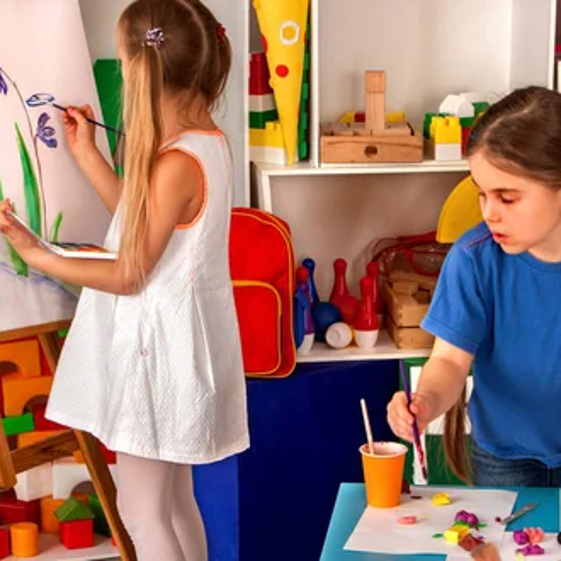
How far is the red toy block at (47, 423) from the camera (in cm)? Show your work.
Edges: (34, 427), (64, 427)
Real size ≈ 7.0 cm
Size in pixels = 64 - 34 = 30 px
Focal length ≈ 1330 px
Depth = focal length × real size / size in pixels = 1330 × 7.0 / 30 = 310.3 cm
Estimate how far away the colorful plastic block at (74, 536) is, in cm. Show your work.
Edges: (59, 534), (94, 534)
Real size ≈ 8.1 cm
Size in pixels = 94 - 59 = 35 px
Depth = focal length × real size / size in pixels = 1330 × 8.1 / 35 = 307.8 cm
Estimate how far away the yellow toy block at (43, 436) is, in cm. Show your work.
Edges: (16, 444), (66, 429)
Real size ≈ 11.8 cm
Size in pixels = √((66 - 16)² + (444 - 429)²) = 52 px
Depth = focal length × real size / size in pixels = 1330 × 11.8 / 52 = 301.8 cm
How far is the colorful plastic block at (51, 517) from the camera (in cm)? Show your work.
Edges: (52, 497), (45, 533)
Real size ≈ 8.7 cm
Size in pixels = √((52 - 45)² + (533 - 497)²) = 37 px
Depth = focal length × real size / size in pixels = 1330 × 8.7 / 37 = 312.7 cm
